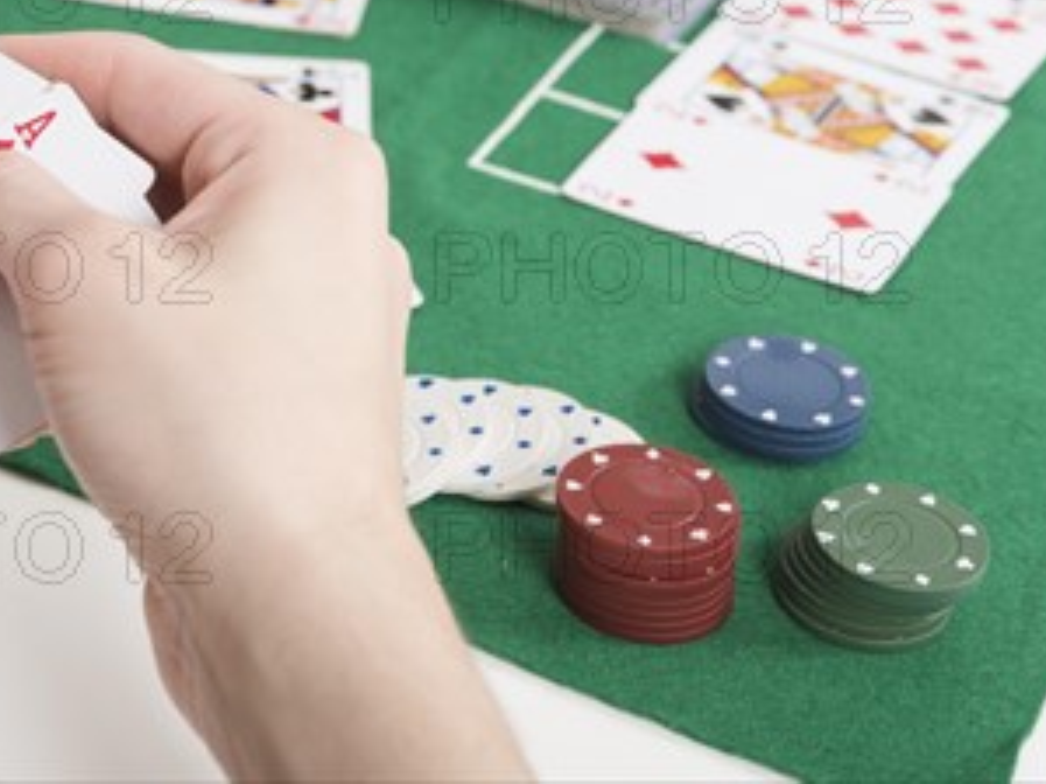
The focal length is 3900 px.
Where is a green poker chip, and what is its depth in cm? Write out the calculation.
Location: (900, 540)
Opposite edges: (813, 516), (984, 565)
Size in the image = √((984 − 813)² + (565 − 516)²) = 178 px
Physical size ≈ 3.8 cm
Distance = focal length × physical size ÷ size in the image = 3900 × 3.8 ÷ 178 = 83.3 cm
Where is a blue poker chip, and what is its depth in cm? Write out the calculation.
Location: (781, 397)
Opposite edges: (701, 386), (869, 407)
Size in the image = √((869 − 701)² + (407 − 386)²) = 169 px
Physical size ≈ 3.8 cm
Distance = focal length × physical size ÷ size in the image = 3900 × 3.8 ÷ 169 = 87.7 cm
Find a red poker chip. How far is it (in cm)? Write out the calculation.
Location: (648, 509)
Opposite edges: (557, 491), (739, 526)
Size in the image = √((739 − 557)² + (526 − 491)²) = 185 px
Physical size ≈ 4.0 cm
Distance = focal length × physical size ÷ size in the image = 3900 × 4.0 ÷ 185 = 84.3 cm
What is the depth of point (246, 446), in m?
0.758
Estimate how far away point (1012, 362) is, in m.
0.912
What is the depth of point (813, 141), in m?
1.004
